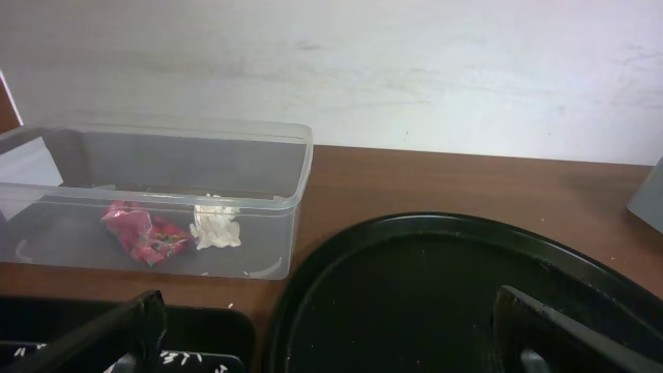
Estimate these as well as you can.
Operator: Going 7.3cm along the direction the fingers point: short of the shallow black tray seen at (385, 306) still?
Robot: yes
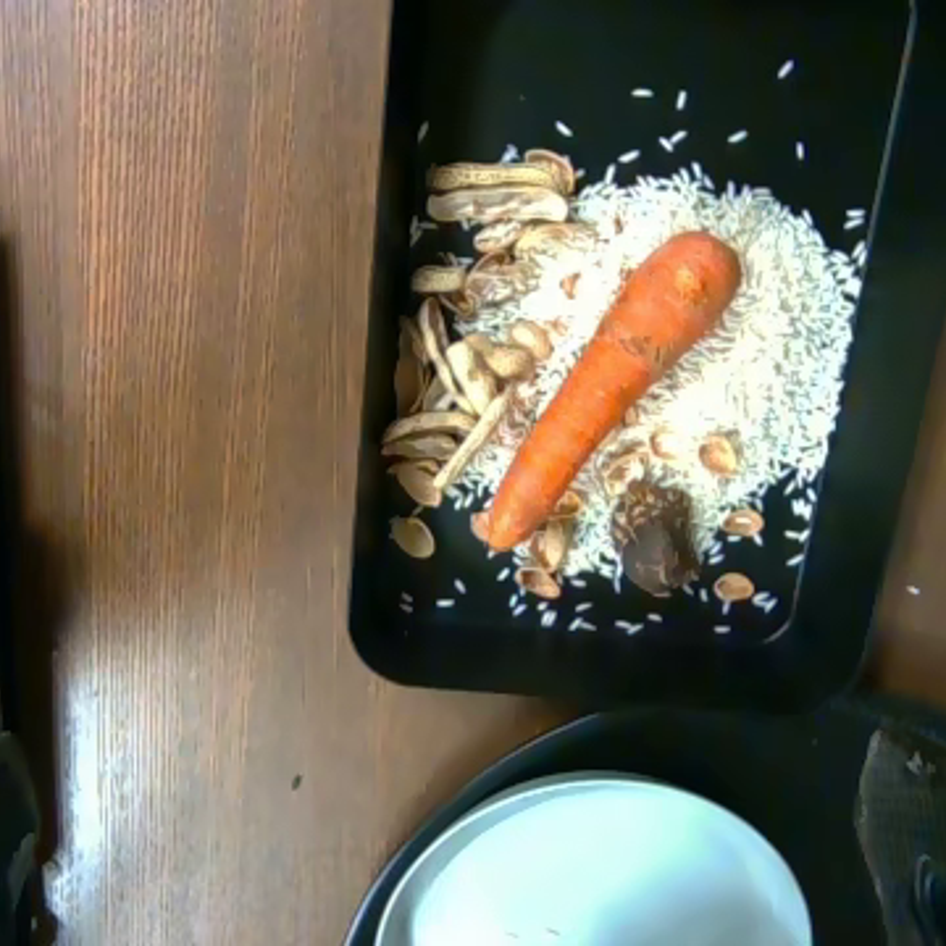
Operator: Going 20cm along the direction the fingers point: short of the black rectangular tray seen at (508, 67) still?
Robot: yes
